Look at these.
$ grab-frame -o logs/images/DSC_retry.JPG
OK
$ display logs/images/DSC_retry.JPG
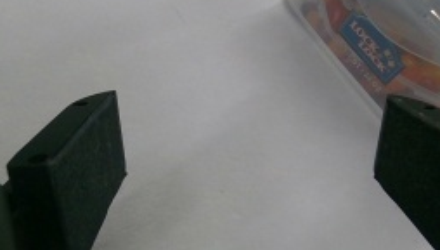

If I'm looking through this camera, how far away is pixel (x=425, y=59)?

15.4 cm.

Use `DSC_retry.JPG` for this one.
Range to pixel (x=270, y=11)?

20.6 cm.

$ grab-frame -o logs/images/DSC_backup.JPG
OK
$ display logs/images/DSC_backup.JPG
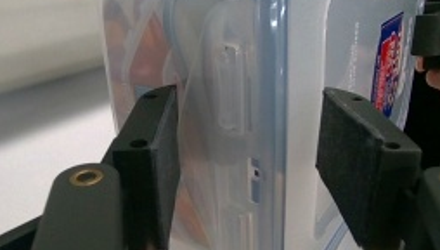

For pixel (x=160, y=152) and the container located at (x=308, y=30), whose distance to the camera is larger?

The container located at (x=308, y=30).

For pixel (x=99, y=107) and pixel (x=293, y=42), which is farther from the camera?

Pixel (x=99, y=107).

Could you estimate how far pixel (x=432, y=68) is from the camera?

28.8 cm.

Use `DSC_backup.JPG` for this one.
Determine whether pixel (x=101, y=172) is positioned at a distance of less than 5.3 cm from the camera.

No.

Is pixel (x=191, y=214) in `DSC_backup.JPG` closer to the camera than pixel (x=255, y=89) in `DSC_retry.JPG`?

Yes.

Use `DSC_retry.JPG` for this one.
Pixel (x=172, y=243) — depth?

13.3 cm.

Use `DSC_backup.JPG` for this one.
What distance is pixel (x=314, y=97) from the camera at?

13.7 cm.

